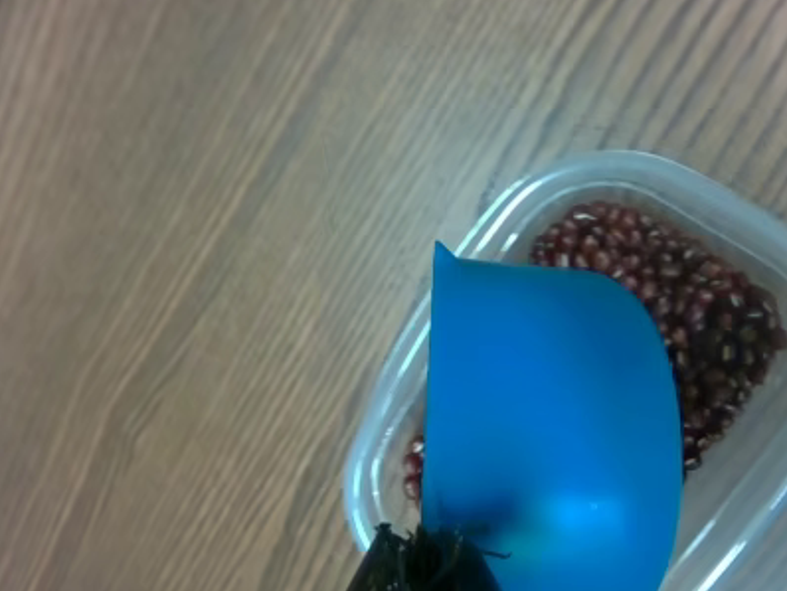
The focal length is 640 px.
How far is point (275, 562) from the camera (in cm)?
30.5
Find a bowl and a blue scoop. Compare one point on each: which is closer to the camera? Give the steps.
Bowl: pixel (752, 475), depth ≈ 19.1 cm
Blue scoop: pixel (554, 475), depth ≈ 10.2 cm
Compare the depths: 10.2 < 19.1
Answer: blue scoop
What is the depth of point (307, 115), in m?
0.28
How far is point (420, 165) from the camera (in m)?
0.27
